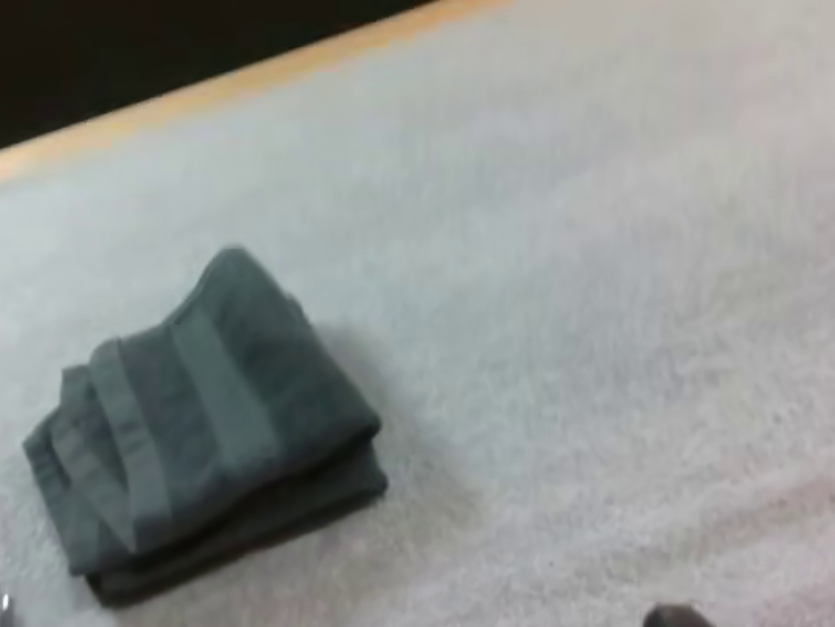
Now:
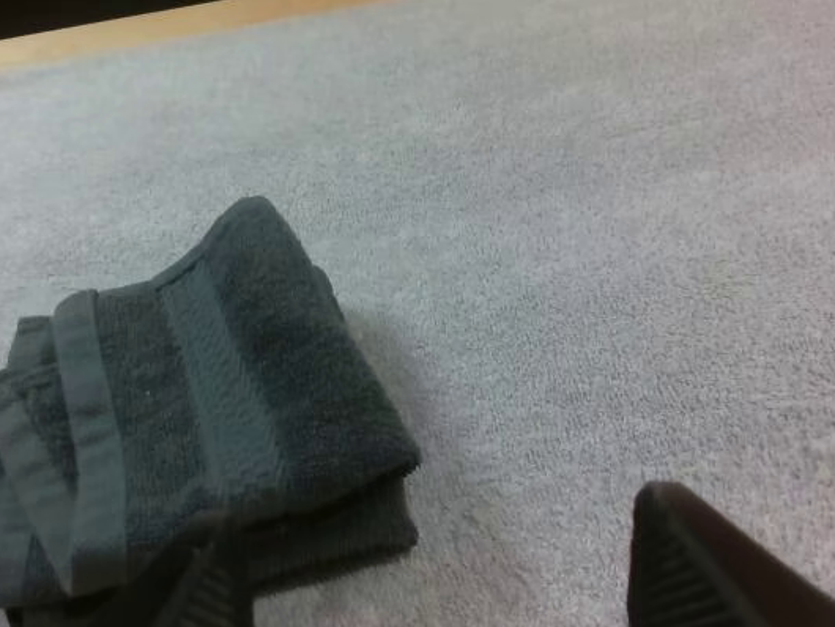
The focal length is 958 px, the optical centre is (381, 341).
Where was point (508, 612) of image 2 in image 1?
[461, 526]
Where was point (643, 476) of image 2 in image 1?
[555, 416]
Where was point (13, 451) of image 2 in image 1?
[75, 465]
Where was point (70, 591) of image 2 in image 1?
[135, 551]
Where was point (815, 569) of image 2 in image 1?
[684, 460]
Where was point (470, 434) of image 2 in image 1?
[422, 404]
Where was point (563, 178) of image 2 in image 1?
[478, 196]
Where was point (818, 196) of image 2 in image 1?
[679, 179]
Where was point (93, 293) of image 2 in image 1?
[117, 340]
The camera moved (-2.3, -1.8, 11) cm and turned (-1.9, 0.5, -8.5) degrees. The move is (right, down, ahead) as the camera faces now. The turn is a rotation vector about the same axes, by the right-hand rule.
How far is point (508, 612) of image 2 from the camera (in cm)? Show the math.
Match in image 1: (461, 526)
Lens distortion: small
With the camera's turn undone = (461, 526) rotated by (1.9, -0.5, 8.5) degrees = (426, 502)
Disparity in y = 502 − 612 = -110 px
Pixels from centre = 502 − 341 = 161 px
Depth = (focal length × move down − pixels from centre × move ahead) ÷ disparity = (958 × (-1.8) − 161 × 11) ÷ (-110) = (-1724.4 − 1771) ÷ (-110) = -3495.4 ÷ (-110) = 31.8 cm
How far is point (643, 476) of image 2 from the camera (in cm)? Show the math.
Match in image 1: (555, 416)
Lens distortion: small
With the camera's turn undone = (555, 416) rotated by (1.9, -0.5, 8.5) degrees = (535, 408)
Disparity in x = 535 − 643 = -108 px
Pixels from centre = 535 − 381 = 154 px
Depth = (focal length × move right − pixels from centre × move ahead) ÷ disparity = (958 × (-2.3) − 154 × 11) ÷ (-108) = (-2203.4 − 1694) ÷ (-108) = -3897.4 ÷ (-108) = 36.1 cm
